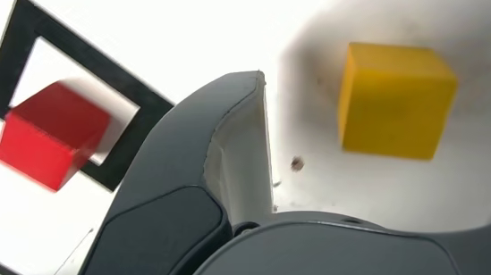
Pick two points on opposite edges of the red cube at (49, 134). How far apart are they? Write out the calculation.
Physical span ~ 5.4 cm
Edge pixels: (26, 175), (74, 92)
Span in the image = sqrt((74 - 26)**2 + (175 - 92)**2) = 96 px
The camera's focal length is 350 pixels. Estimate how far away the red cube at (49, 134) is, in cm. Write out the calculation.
Distance from the camera = focal length * physical span / span in the image = 350 * 5.4 / 96 = 19.7 cm
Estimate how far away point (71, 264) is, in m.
0.306
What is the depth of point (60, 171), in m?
0.194
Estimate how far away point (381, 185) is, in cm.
21.0
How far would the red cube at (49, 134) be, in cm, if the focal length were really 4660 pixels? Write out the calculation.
Distance from the camera = focal length * physical span / span in the image = 4660 * 5.4 / 96 = 262.1 cm
